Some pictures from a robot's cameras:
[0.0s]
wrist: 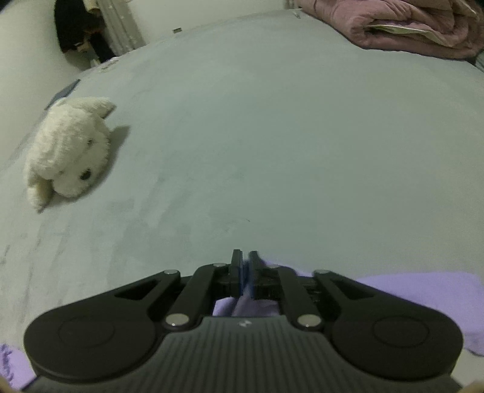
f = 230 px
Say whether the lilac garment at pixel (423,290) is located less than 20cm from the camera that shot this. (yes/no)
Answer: yes
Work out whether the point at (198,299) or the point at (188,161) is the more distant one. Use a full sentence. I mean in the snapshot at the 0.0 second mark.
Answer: When the point at (198,299) and the point at (188,161) are compared by camera distance, the farther is the point at (188,161).
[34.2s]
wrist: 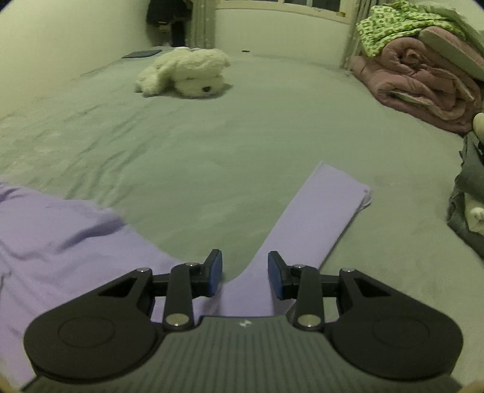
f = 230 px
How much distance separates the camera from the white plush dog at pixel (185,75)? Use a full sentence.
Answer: Relative to the camera, the white plush dog at pixel (185,75) sits at a depth of 44.8cm.
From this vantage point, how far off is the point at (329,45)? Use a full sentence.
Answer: The point at (329,45) sits 174.6cm from the camera.
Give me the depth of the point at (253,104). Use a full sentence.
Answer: The z-distance from the camera to the point at (253,104) is 45.8cm.
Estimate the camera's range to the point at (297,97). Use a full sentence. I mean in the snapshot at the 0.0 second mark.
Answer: From where the picture was taken, the point at (297,97) is about 28.6cm away.
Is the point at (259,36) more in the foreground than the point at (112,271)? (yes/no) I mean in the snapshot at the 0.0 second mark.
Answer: no
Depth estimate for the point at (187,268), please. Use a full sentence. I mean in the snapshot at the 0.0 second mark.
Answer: The depth at the point at (187,268) is 18.1cm.
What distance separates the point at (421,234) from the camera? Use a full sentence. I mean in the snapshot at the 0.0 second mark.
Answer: Looking through the camera, the point at (421,234) is about 14.7cm away.
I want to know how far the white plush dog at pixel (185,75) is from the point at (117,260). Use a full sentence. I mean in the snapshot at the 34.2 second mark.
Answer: The vector from the white plush dog at pixel (185,75) to the point at (117,260) has a length of 44.0cm.
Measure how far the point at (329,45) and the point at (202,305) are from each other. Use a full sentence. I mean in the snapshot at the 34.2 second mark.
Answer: Going straight from the point at (329,45) to the point at (202,305) covers 245.4cm.
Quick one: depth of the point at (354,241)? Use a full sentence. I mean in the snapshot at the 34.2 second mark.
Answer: Measured from the camera, the point at (354,241) is 20.4cm away.
